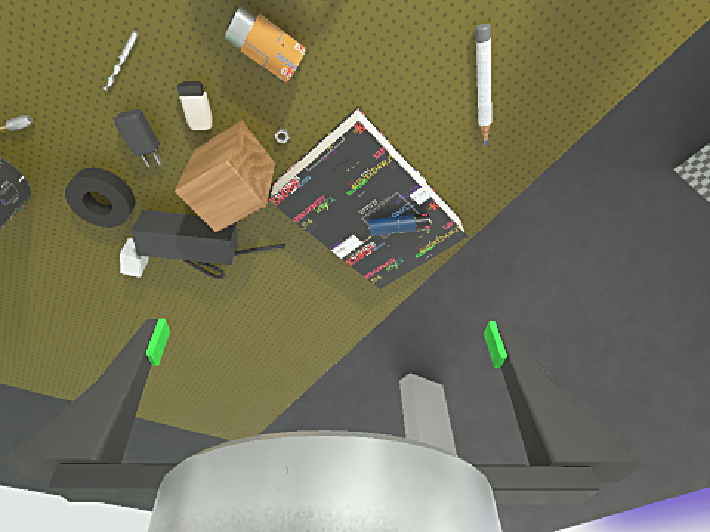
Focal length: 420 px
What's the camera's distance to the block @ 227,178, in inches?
Looks like 14.5 in.
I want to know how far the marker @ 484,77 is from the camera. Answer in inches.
About 15.2 in from the camera.
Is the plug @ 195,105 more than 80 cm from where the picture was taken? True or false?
false
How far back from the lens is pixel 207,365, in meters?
It's 0.715 m away.
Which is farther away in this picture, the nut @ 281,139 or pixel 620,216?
Pixel 620,216 sits farther back.
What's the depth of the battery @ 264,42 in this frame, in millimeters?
It's roughly 339 mm from the lens.
